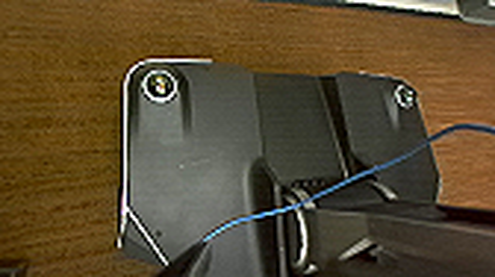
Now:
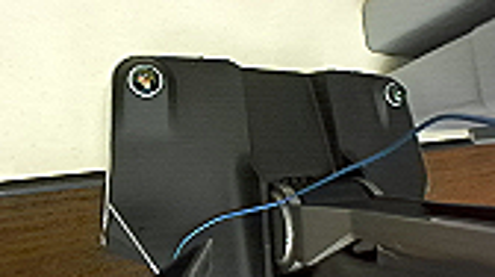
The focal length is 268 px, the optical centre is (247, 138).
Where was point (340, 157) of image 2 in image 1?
[352, 160]
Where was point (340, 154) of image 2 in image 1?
[352, 157]
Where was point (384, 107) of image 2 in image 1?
[395, 110]
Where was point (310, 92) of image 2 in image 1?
[322, 96]
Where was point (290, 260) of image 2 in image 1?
[305, 263]
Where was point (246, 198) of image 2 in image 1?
[260, 201]
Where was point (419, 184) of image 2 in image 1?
[432, 185]
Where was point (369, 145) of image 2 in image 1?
[381, 148]
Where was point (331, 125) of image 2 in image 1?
[342, 128]
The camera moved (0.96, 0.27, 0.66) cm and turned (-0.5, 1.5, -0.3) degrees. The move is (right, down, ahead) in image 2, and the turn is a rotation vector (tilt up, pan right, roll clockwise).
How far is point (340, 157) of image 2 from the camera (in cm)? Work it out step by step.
Same point in image 1: (352, 160)
Lens distortion: small
Without the rotation = (352, 160) rotated by (0.5, -1.5, 0.3) degrees = (344, 158)
Disparity in x = 344 - 340 = 4 px, too small to triangulate
Estimated depth ≈ 53.6 cm
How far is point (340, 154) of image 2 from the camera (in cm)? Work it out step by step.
Same point in image 1: (352, 157)
Lens distortion: small
Without the rotation = (352, 157) rotated by (0.5, -1.5, 0.3) degrees = (344, 155)
Disparity in x = 344 - 340 = 4 px, too small to triangulate
Estimated depth ≈ 53.7 cm
